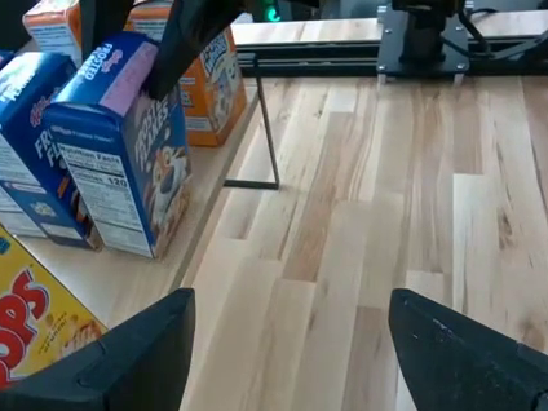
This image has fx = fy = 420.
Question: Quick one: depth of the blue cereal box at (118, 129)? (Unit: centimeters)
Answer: ~20.0 centimeters

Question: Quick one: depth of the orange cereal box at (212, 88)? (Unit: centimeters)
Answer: ~33.6 centimeters

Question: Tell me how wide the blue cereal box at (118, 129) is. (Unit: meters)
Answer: ~0.078 meters

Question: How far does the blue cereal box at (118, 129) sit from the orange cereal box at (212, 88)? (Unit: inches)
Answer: ~6.1 inches

